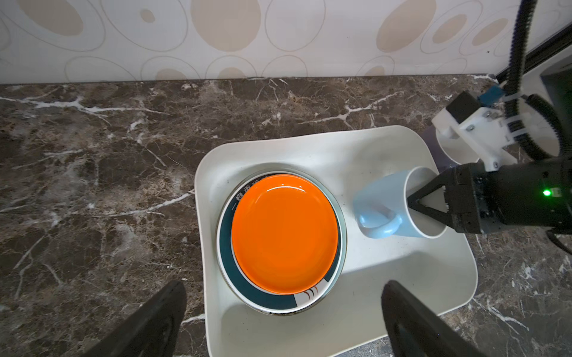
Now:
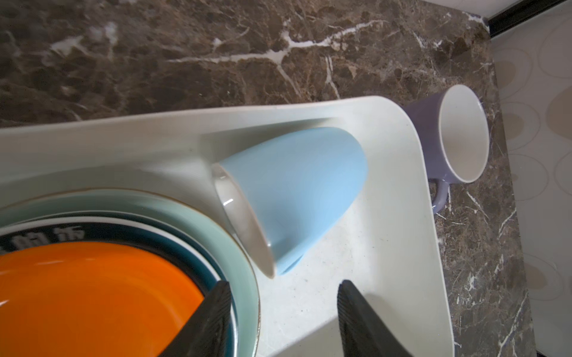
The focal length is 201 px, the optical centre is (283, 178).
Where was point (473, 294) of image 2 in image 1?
[533, 283]
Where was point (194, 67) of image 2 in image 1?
[307, 125]
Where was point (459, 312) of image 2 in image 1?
[518, 295]
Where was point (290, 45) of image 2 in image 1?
[349, 111]
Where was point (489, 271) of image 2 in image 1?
[551, 267]
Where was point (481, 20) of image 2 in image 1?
[487, 76]
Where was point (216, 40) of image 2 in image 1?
[316, 113]
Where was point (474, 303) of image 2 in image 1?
[536, 293]
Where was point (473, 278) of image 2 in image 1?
[528, 268]
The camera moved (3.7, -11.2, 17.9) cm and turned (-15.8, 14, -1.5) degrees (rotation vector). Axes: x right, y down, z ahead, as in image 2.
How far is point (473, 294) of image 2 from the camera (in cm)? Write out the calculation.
Same point in image 1: (533, 283)
Lens distortion: small, but non-square pixels can throw off triangulation
Estimated depth: about 34.1 cm
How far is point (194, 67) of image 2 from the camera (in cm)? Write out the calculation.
Same point in image 1: (307, 125)
Lens distortion: small, but non-square pixels can throw off triangulation
Estimated depth: about 17.4 cm
